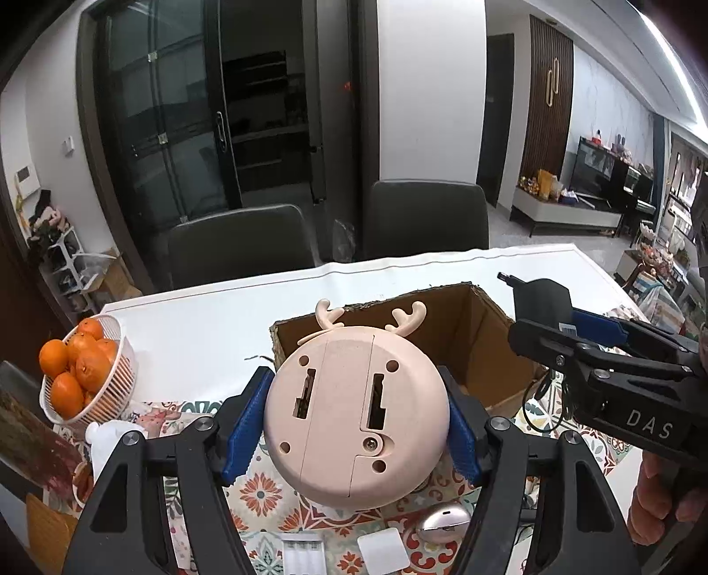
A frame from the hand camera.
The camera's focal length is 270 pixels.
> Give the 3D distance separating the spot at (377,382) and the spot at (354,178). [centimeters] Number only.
154.9
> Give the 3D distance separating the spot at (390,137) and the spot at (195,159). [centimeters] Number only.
99.1
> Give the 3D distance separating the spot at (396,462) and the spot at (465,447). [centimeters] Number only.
2.2
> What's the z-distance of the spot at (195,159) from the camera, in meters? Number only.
1.092
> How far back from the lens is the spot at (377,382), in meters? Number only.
0.088
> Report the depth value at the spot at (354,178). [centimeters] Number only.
145.5
